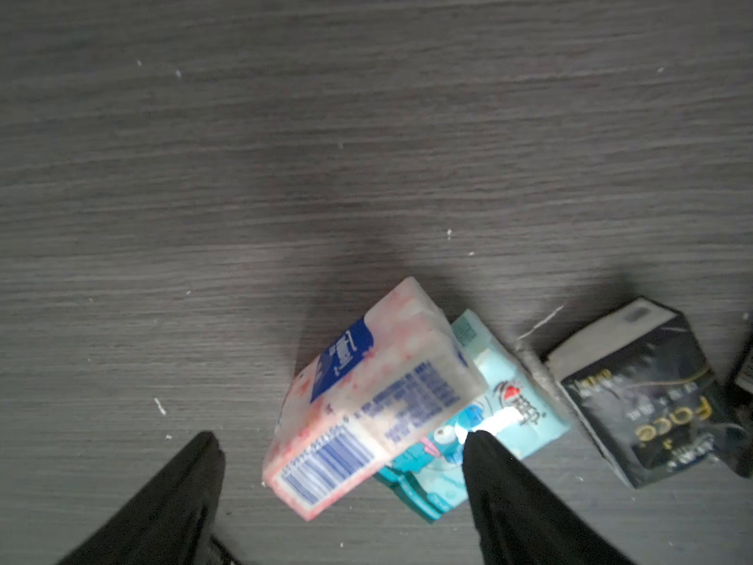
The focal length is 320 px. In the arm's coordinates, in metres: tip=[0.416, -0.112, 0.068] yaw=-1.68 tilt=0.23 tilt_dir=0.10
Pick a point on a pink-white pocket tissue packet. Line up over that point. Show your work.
Pink-white pocket tissue packet: at (392, 379)
Going straight down, the gripper lands at: (336, 444)
Offset right in the image ≈ 0.016 m
Offset up in the image ≈ 0.022 m
Image right, in the arm's axes = (cos(yaw), sin(yaw)) = (cos(-1.68), sin(-1.68)) = (-0.109, -0.994)
Image up, in the arm's axes = (-sin(yaw), cos(yaw)) = (0.994, -0.109)
Move = offset right × image right + offset up × image up = 0.016 × (-0.109, -0.994) + 0.022 × (0.994, -0.109) = (0.020, -0.018) m
Goal = tip + move = (0.416, -0.112) + (0.020, -0.018) = (0.436, -0.130) m
Length of the move = √(0.020² + (-0.018)²) = 0.027 m
Lined up before moving (within 0.02 m)? 0.027 ≥ 0.02, so no
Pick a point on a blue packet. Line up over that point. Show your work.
Blue packet: at (424, 475)
Going straight down, the gripper lands at: (336, 444)
Offset right in the image ≈ 0.034 m
Offset up in the image ≈ -0.033 m
Image right, in the arm's axes = (cos(yaw), sin(yaw)) = (cos(-1.68), sin(-1.68)) = (-0.109, -0.994)
Image up, in the arm's axes = (-sin(yaw), cos(yaw)) = (0.994, -0.109)
Move = offset right × image right + offset up × image up = 0.034 × (-0.109, -0.994) + (-0.033) × (0.994, -0.109) = (-0.037, -0.030) m
Goal = tip + move = (0.416, -0.112) + (-0.037, -0.030) = (0.379, -0.142) m
Length of the move = √((-0.037)² + (-0.030)²) = 0.048 m
Lined up before moving (within 0.02 m)? 0.048 ≥ 0.02, so no
